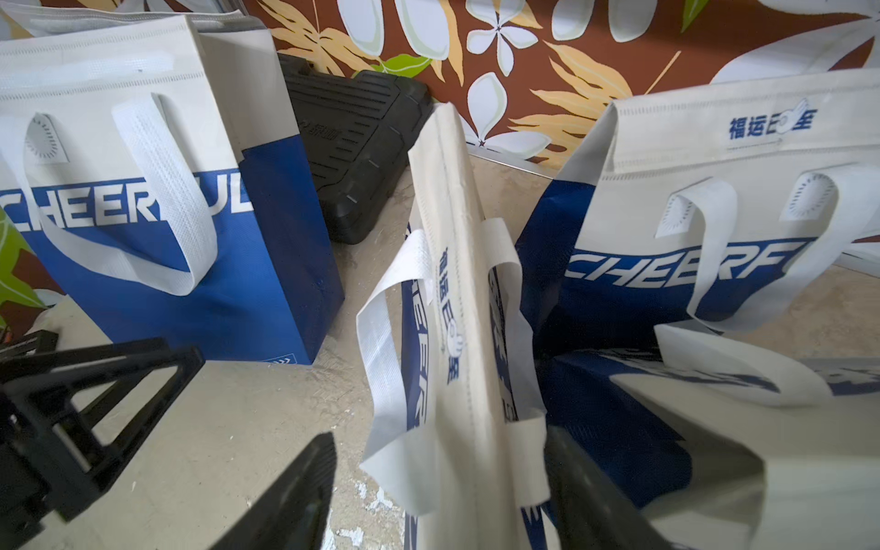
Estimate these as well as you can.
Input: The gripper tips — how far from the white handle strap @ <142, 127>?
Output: approximately 23 centimeters
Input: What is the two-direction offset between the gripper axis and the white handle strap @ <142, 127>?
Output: left by 17 centimeters; up by 8 centimeters
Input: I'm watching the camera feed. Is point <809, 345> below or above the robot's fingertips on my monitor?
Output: above
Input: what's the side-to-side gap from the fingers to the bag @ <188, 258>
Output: left by 17 centimeters
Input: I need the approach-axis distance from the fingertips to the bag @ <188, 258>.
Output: approximately 13 centimeters
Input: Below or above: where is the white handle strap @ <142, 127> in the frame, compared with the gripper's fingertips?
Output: above
